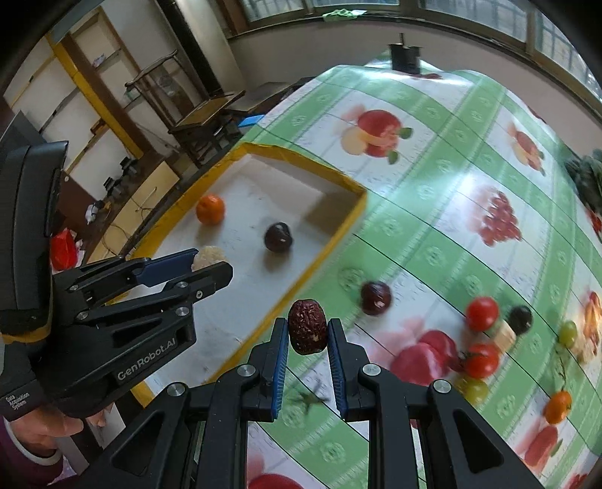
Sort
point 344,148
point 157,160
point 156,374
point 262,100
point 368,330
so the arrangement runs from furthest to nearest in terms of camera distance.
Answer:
1. point 157,160
2. point 262,100
3. point 344,148
4. point 156,374
5. point 368,330

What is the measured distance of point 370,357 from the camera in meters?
0.177

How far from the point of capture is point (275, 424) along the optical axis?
16.9cm

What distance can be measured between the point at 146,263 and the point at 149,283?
0.59 inches

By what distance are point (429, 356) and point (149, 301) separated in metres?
0.204

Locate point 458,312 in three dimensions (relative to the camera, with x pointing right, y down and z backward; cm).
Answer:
(13.9, 4.0, -17.2)

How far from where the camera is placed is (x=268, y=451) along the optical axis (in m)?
0.158

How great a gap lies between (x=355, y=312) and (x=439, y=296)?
0.080m

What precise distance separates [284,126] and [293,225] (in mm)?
167

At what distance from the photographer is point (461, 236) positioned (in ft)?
0.649

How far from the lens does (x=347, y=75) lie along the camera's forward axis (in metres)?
0.281

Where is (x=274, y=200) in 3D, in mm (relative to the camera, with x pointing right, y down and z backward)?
(-33, -77, -260)

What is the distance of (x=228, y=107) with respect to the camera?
1.086 metres

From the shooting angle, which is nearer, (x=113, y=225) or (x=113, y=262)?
(x=113, y=262)

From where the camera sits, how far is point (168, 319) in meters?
0.091

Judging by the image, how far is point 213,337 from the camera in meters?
0.214
